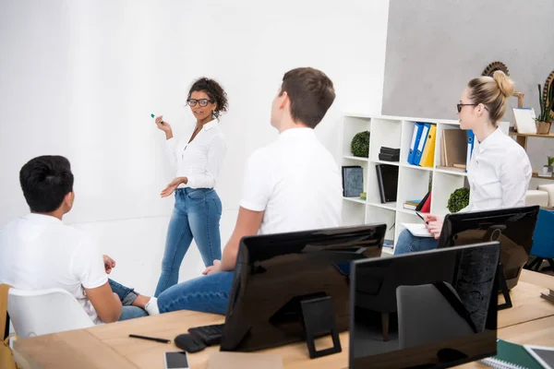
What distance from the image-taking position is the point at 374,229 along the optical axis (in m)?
1.96

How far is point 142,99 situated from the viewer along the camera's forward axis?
15.8 feet

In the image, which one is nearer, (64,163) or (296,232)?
(296,232)

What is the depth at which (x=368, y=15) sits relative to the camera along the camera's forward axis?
6.15m

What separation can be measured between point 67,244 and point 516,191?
6.93ft

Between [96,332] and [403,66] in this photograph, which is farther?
[403,66]

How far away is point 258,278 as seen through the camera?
5.83 feet

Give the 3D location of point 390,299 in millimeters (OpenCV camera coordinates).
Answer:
(297, 301, 1676)

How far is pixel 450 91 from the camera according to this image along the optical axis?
7.44m

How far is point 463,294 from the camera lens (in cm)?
183

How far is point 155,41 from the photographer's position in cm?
484

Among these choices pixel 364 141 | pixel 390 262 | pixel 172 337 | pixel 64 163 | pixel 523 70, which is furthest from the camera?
pixel 523 70

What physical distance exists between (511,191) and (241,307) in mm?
1872

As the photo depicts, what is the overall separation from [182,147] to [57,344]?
9.10ft

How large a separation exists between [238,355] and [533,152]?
325 inches

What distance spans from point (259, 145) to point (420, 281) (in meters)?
3.91

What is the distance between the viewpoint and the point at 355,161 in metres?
6.25

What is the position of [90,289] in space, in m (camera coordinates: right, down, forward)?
(-0.73, 0.41, 2.49)

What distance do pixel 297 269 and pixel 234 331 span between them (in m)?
0.26

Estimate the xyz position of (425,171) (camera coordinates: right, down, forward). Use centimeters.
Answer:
(133, -12, 573)

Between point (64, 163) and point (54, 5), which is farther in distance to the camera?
point (54, 5)

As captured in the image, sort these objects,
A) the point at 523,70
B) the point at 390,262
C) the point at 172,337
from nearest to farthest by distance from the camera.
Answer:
the point at 390,262, the point at 172,337, the point at 523,70

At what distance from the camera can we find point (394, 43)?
6.77 meters
